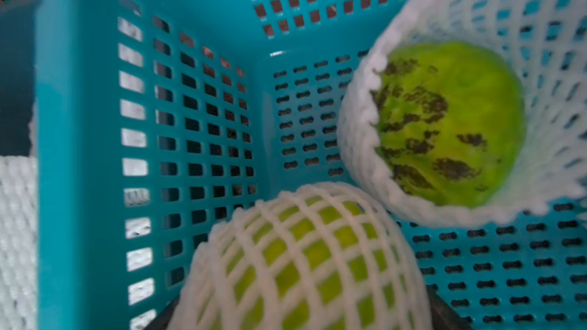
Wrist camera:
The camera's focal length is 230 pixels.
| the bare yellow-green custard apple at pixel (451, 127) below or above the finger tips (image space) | Above |
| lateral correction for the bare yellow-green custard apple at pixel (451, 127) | Right |
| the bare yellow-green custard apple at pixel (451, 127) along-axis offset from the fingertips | 1.9 cm |
